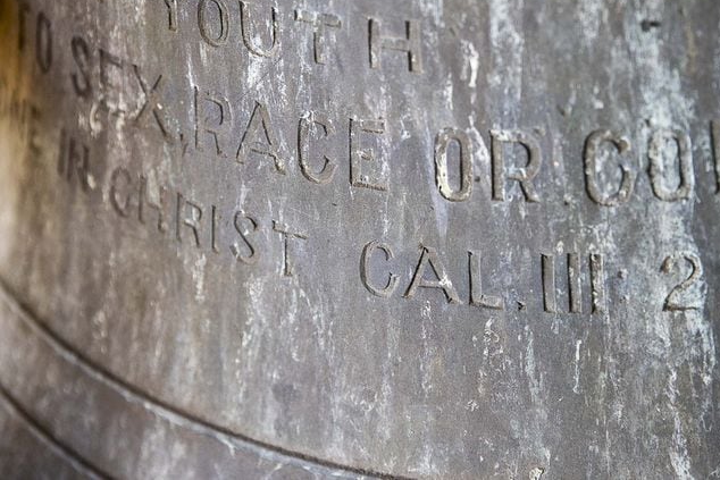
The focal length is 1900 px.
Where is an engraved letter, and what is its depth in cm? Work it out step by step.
Pixel: (594, 166)
Endpoints: (599, 129), (614, 205)
Size in pixels = √((614 − 599)² + (205 − 129)²) = 77 px
Actual size ≈ 2.6 cm
Depth = focal length × actual size ÷ size in pixels = 1900 × 2.6 ÷ 77 = 64.2 cm
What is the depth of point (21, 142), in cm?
81.1
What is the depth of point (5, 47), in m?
0.815
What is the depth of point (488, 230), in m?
0.657
